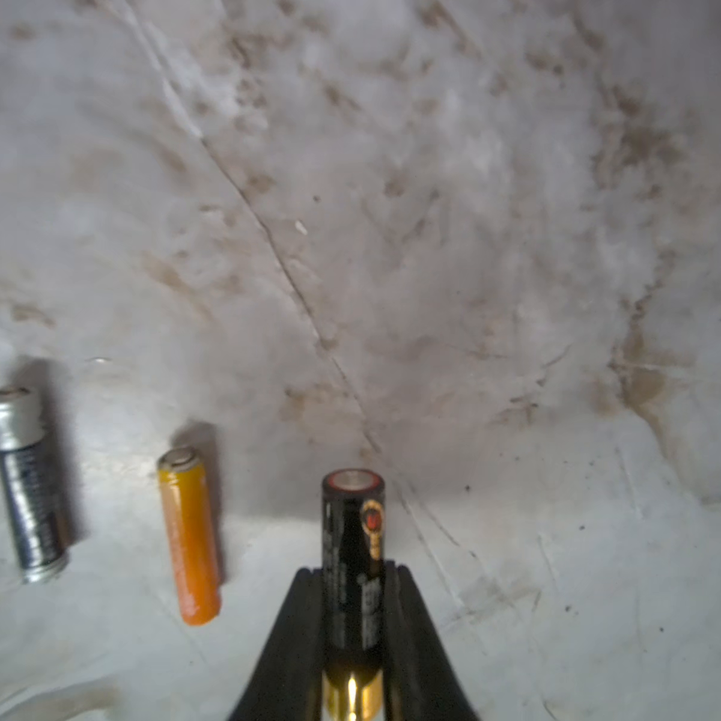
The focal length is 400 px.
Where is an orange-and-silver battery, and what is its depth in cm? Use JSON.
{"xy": [180, 467], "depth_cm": 9.3}
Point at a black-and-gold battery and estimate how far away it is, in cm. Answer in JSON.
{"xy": [352, 519], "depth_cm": 8.1}
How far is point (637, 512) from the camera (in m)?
0.130
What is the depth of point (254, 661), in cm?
12.2
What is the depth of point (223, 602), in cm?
11.4
